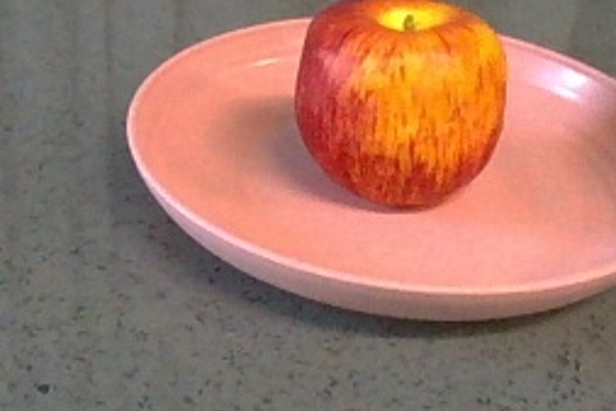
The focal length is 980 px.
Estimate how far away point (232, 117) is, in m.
0.39
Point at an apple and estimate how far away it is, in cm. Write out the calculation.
Position in the image: (402, 100)
Edges: (295, 102), (505, 102)
Size in pixels = 505 - 295 = 210 px
Physical size ≈ 6.8 cm
Depth = focal length * physical size / size in pixels = 980 * 6.8 / 210 = 31.7 cm
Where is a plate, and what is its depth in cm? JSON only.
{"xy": [234, 195], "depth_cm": 34.3}
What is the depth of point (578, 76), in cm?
37.8
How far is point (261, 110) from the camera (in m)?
0.39
